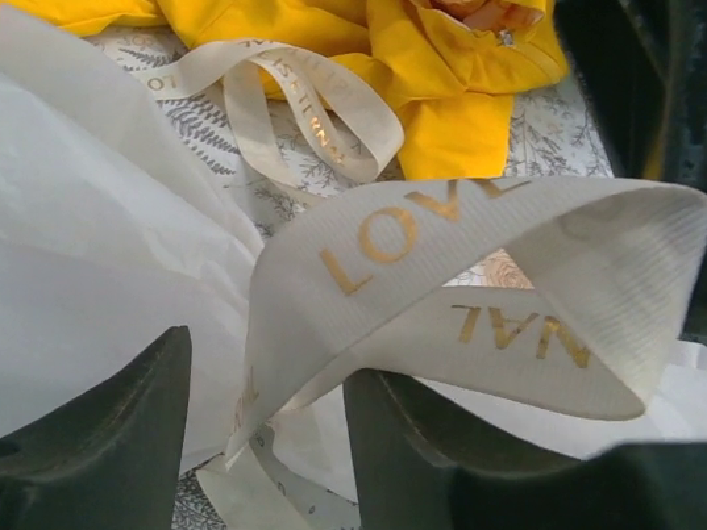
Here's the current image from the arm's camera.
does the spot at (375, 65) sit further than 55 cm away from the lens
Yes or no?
No.
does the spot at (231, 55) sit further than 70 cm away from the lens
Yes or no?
No.
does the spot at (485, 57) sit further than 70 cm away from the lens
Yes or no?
No.
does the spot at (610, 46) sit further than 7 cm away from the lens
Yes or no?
Yes.
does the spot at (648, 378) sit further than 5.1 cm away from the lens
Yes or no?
Yes.
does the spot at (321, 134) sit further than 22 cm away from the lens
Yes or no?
Yes.
